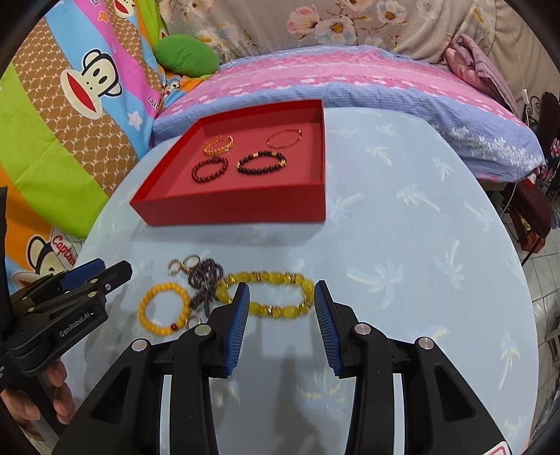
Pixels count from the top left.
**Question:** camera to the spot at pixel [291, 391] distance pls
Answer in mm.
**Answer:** About 131 mm from the camera.

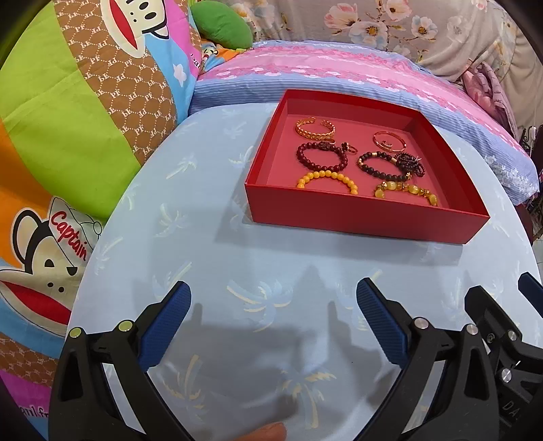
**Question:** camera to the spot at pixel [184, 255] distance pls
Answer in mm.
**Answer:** About 180 mm from the camera.

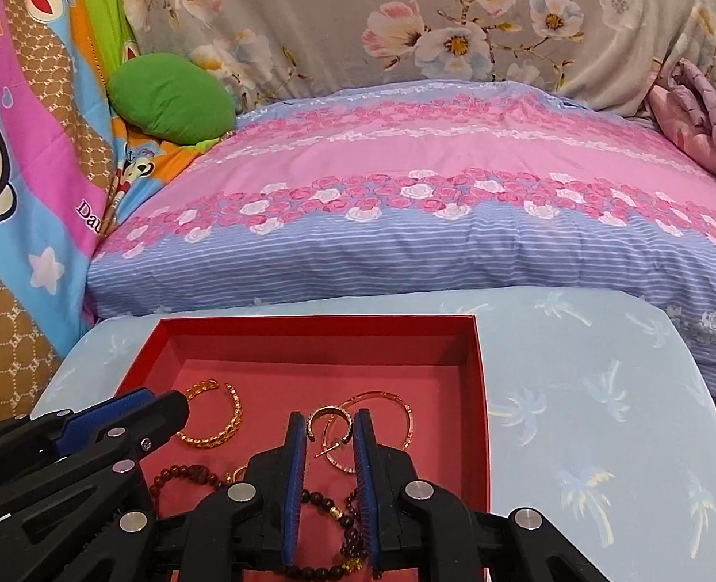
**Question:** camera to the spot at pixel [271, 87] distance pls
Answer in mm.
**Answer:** About 942 mm from the camera.

